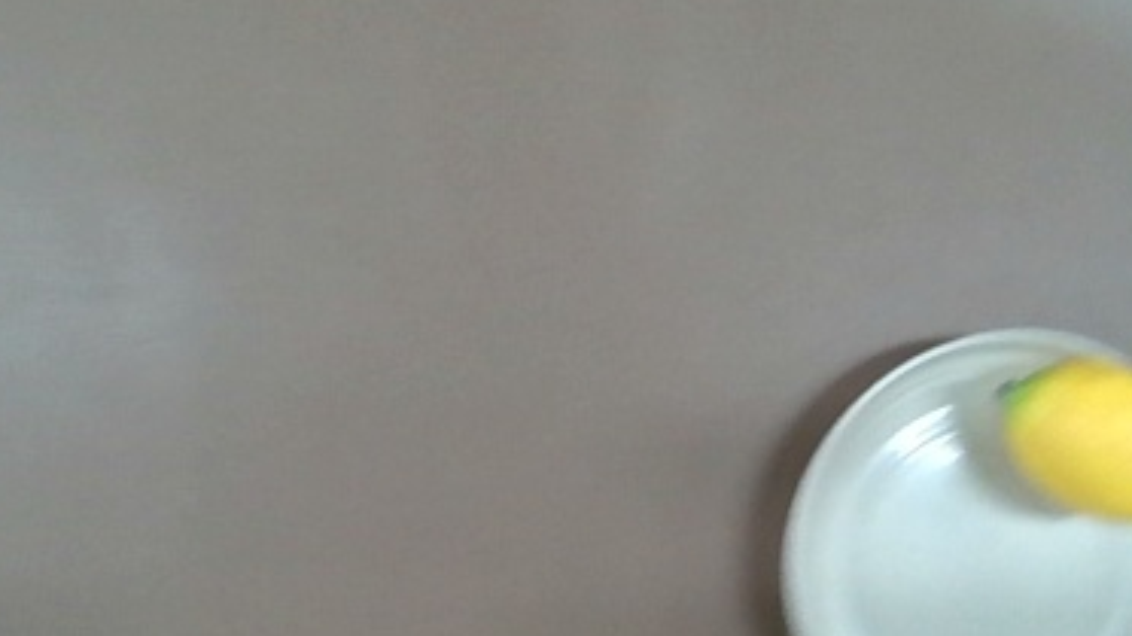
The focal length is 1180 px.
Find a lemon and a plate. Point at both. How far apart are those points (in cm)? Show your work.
Lemon: at (1100, 430), depth ≈ 47.1 cm
Plate: at (990, 634), depth ≈ 52.3 cm
Gap across the image ≈ 9.3 cm
Depth gap = 52.3 − 47.1 = 5.2 cm
Total distance = √(gap across the image² + depth gap²) = √(9.3² + 5.2²) = 10.7 cm
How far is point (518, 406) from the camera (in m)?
0.507
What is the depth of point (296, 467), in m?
0.500
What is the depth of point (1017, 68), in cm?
51.8
